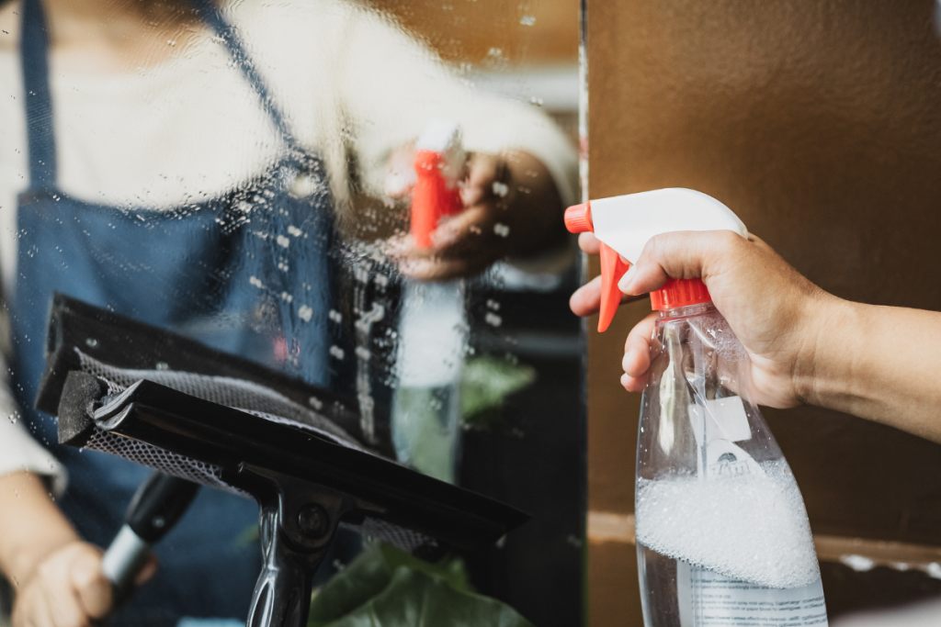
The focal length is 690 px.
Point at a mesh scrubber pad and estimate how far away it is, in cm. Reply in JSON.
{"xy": [233, 399], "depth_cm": 34.2}
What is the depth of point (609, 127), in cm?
40.5
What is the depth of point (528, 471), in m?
0.425
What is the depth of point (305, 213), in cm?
40.1
